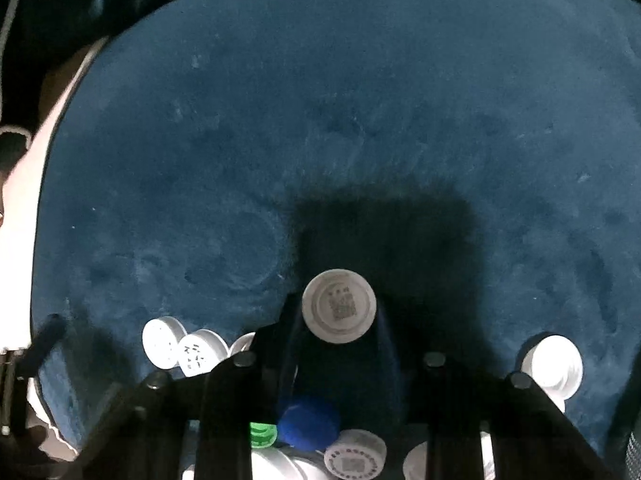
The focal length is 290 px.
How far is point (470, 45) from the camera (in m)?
0.154
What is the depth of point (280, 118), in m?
0.166
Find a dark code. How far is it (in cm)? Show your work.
Location: (338, 305)
Endpoints: (338, 289), (346, 318)
Size in the image = √((346 − 338)² + (318 − 289)²) = 30 px
Actual size ≈ 1.3 cm
Depth = focal length × actual size ÷ size in the image = 290 × 1.3 ÷ 30 = 12.6 cm
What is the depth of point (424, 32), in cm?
16.0
